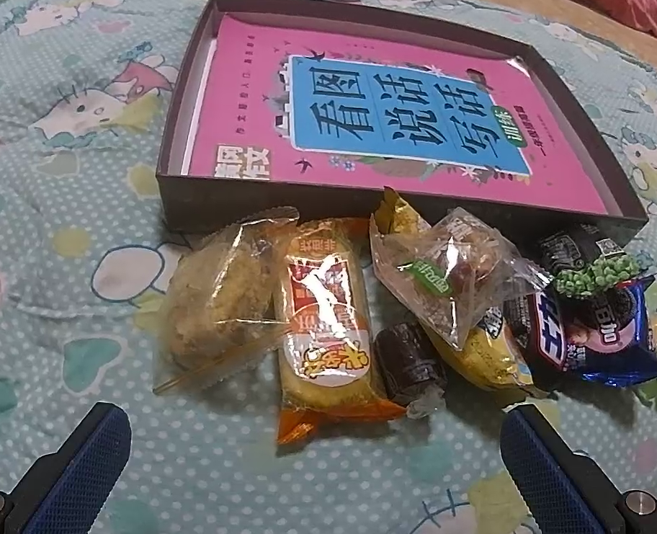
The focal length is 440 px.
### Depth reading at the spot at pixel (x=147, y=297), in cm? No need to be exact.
19 cm.

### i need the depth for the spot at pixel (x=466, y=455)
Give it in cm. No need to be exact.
18 cm.

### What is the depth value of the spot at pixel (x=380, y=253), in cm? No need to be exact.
17 cm.

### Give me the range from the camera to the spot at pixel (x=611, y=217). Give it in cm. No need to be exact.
23 cm.

